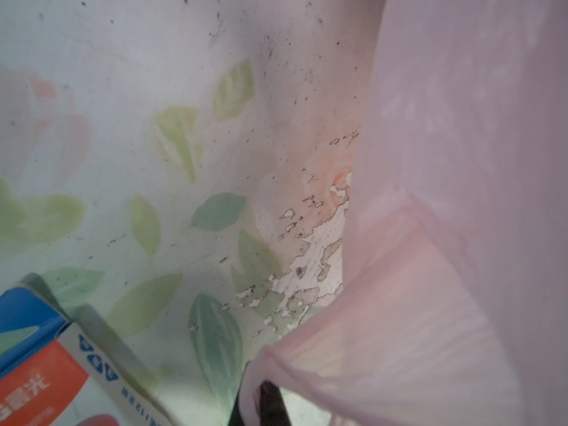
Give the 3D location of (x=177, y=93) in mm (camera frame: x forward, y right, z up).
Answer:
(105, -48, 49)

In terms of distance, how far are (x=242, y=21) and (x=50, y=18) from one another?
7.7 centimetres

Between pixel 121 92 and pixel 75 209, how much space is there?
49 millimetres

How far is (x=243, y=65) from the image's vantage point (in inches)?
4.67

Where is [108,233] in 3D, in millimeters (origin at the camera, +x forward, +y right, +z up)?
(91, -74, -8)

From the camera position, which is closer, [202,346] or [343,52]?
[202,346]

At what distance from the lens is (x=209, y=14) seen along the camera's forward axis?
113 millimetres

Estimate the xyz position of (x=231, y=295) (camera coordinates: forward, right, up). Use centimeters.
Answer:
(11.2, -2.6, -3.8)

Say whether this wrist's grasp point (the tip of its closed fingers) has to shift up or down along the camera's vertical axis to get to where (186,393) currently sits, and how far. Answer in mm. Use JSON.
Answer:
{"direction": "down", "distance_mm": 21}

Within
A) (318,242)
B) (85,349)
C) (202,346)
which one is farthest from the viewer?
(318,242)

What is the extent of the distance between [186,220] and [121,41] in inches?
2.89

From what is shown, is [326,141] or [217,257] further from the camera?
[326,141]

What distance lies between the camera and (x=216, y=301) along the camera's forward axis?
0.359 feet

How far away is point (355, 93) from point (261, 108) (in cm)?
5.8

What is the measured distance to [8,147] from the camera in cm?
7.9

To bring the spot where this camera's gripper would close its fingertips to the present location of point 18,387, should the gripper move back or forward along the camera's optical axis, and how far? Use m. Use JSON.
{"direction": "back", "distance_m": 0.024}

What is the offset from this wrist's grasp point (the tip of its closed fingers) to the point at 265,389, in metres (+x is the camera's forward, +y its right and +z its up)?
(-0.015, 0.006, 0.005)

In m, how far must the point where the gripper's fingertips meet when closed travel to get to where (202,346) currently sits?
0.032

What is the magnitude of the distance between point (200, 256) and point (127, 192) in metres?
0.040

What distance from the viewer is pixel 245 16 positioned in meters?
0.120

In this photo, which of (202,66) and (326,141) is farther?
(326,141)

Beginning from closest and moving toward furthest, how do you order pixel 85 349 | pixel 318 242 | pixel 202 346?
pixel 85 349
pixel 202 346
pixel 318 242

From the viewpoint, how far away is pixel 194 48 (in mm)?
109

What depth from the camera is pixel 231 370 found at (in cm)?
11.1

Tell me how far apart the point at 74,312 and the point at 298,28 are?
0.162 metres

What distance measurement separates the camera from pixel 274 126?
125 millimetres

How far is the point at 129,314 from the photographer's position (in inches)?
3.66
